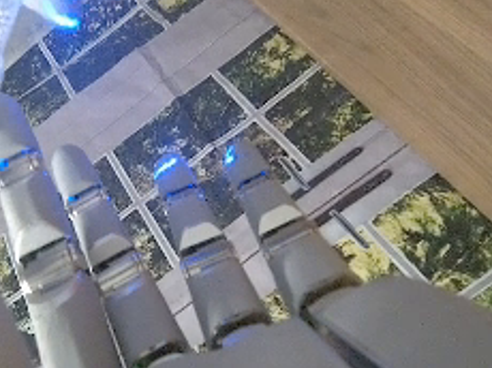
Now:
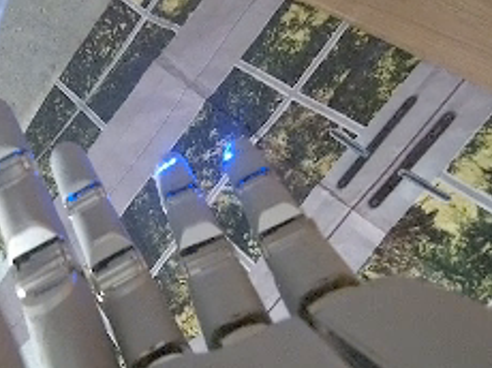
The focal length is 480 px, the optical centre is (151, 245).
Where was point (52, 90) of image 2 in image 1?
[32, 48]
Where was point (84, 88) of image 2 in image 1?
[64, 55]
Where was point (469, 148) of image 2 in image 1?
[396, 207]
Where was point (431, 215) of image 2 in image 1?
[348, 258]
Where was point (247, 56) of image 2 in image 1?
[223, 69]
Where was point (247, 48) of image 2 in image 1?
[225, 61]
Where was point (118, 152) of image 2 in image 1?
[81, 124]
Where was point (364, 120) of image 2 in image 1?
[312, 157]
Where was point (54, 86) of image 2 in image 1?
[35, 45]
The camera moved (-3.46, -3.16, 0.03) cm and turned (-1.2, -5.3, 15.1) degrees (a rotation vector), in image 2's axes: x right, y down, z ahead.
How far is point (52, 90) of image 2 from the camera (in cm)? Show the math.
Same point in image 1: (32, 48)
Lens distortion: small, but non-square pixels can throw off triangulation
Depth ≈ 95.9 cm
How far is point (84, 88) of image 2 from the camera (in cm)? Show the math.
Same point in image 1: (64, 55)
Lens distortion: small, but non-square pixels can throw off triangulation
Depth ≈ 89.7 cm
